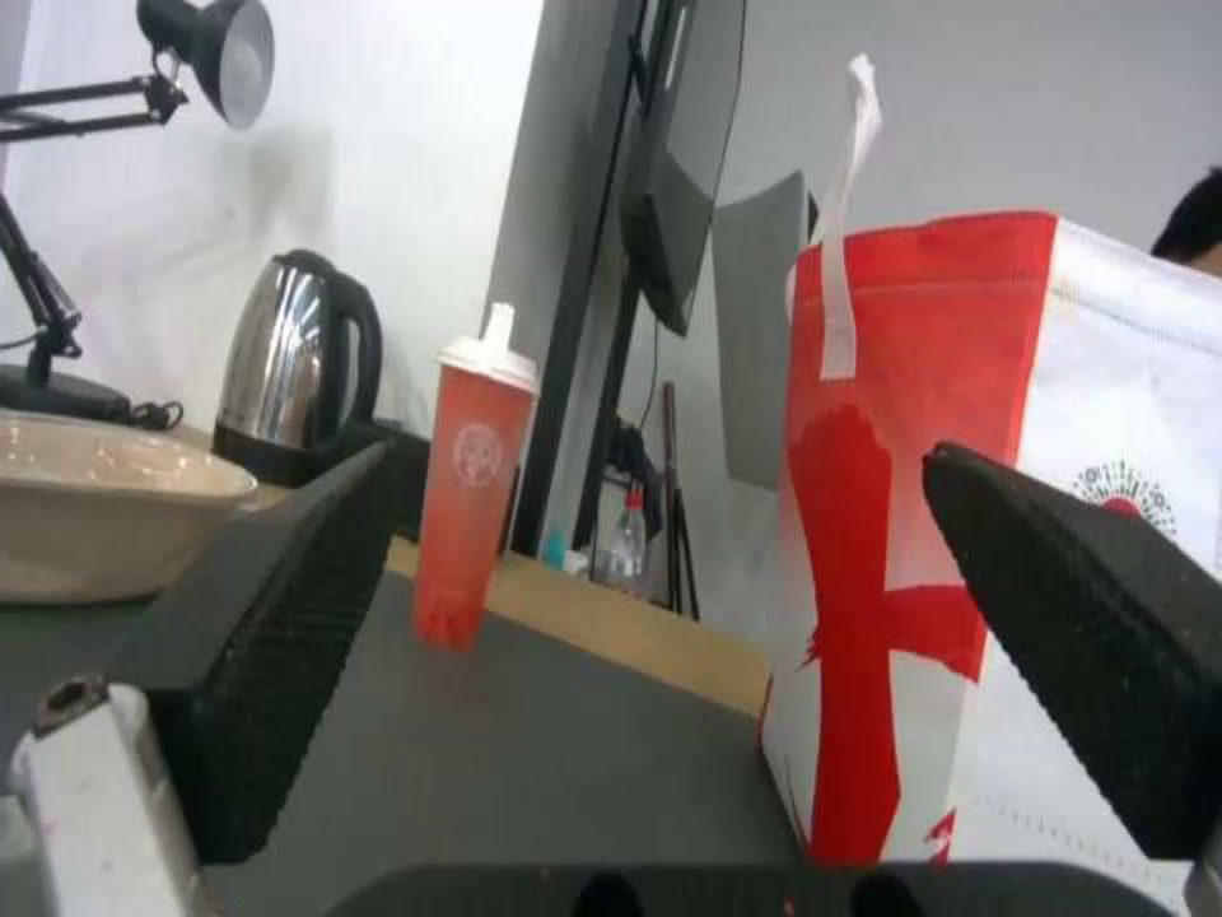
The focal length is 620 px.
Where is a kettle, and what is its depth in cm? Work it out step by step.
Position in the image: (281, 418)
Edges: (229, 352), (377, 387)
Apparent span = sqrt((377 - 229)^2 + (387 - 352)^2) = 152 px
Actual span ≈ 19.5 cm
Distance from the camera = focal length * actual span / apparent span = 620 * 19.5 / 152 = 79.5 cm
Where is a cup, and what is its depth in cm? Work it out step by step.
Position in the image: (490, 383)
Edges: (428, 471), (512, 480)
Apparent span = sqrt((512 - 428)^2 + (480 - 471)^2) = 84 px
Actual span ≈ 6.7 cm
Distance from the camera = focal length * actual span / apparent span = 620 * 6.7 / 84 = 49.5 cm
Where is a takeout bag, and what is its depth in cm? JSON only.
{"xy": [1016, 335], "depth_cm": 26.6}
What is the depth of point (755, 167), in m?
2.665
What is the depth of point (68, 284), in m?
1.018
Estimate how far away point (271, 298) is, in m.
0.807
